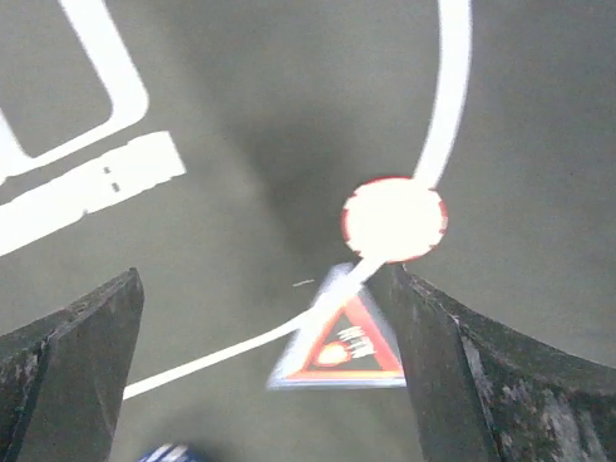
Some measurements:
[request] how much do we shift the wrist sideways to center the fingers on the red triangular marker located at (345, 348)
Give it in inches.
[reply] 1.4 to the right
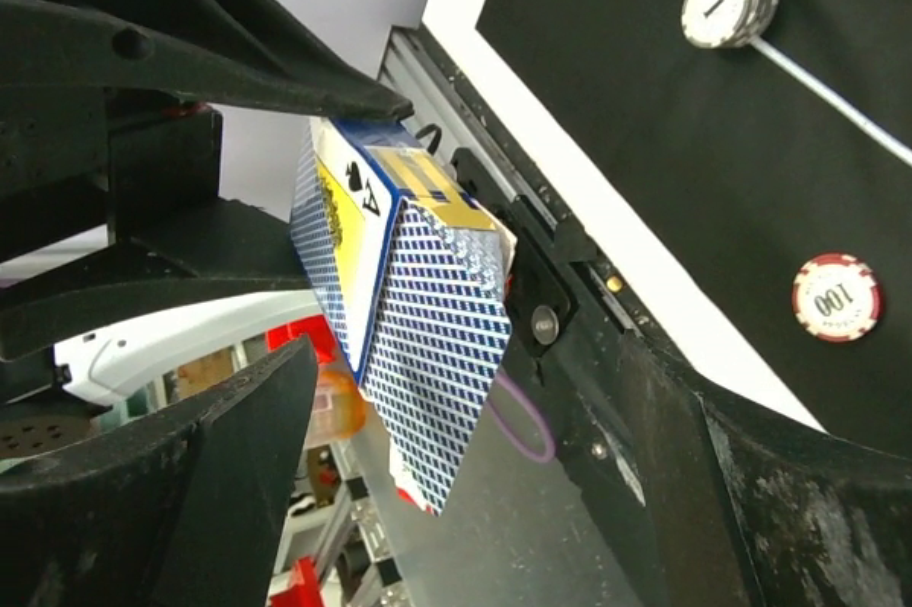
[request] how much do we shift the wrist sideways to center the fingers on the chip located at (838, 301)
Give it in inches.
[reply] 6.8 to the right
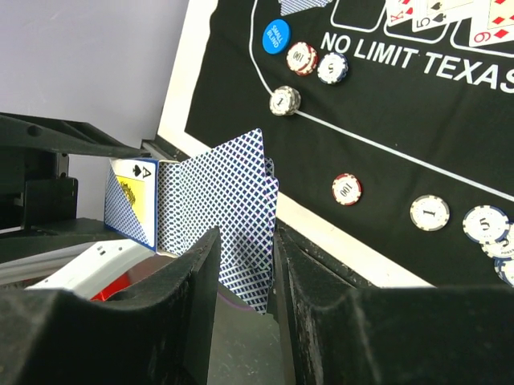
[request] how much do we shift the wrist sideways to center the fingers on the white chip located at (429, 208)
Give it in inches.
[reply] 7.8 to the right
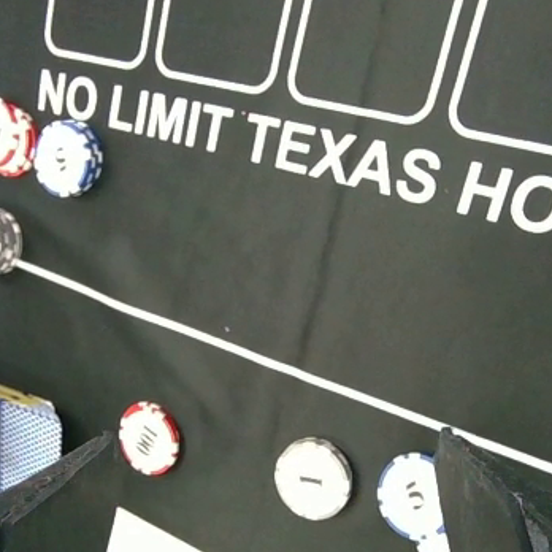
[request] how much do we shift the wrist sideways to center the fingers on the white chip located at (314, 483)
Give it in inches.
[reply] 0.5 to the right
